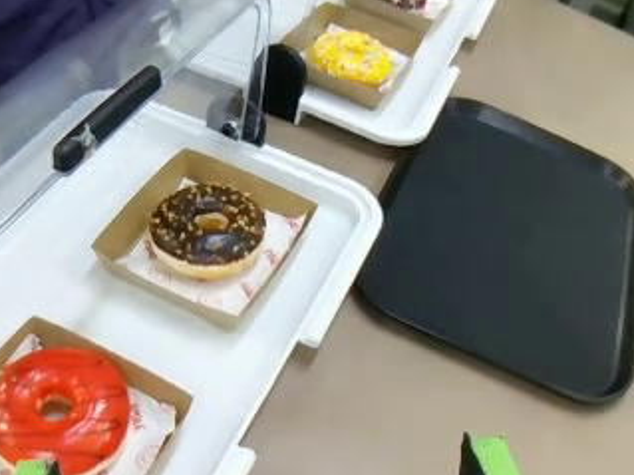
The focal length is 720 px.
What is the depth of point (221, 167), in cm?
61.9
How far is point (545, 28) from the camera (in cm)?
94.2
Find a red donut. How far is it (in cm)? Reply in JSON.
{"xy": [60, 398], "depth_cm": 45.1}
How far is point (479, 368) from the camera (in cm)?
53.3
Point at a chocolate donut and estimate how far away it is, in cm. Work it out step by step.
Position in the image: (207, 229)
Edge pixels: (150, 232), (263, 232)
Size in pixels = 263 - 150 = 113 px
Real size ≈ 8.9 cm
Distance = focal length · real size / size in pixels = 720 · 8.9 / 113 = 56.7 cm
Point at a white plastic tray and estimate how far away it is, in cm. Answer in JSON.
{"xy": [30, 273], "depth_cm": 54.6}
